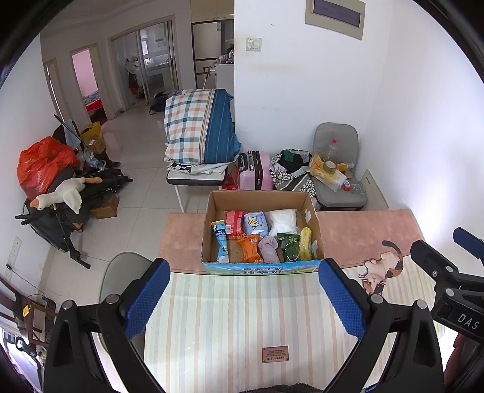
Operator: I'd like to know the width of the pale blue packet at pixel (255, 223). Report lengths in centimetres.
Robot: 7.9 centimetres
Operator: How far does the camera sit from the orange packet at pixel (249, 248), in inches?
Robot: 21.8 inches
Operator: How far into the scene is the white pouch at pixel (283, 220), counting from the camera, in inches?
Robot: 23.4 inches
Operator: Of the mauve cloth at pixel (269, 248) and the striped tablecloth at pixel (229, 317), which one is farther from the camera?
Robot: the mauve cloth
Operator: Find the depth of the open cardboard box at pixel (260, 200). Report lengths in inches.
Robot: 25.3 inches
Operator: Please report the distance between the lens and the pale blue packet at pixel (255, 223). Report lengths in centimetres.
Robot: 62.4 centimetres
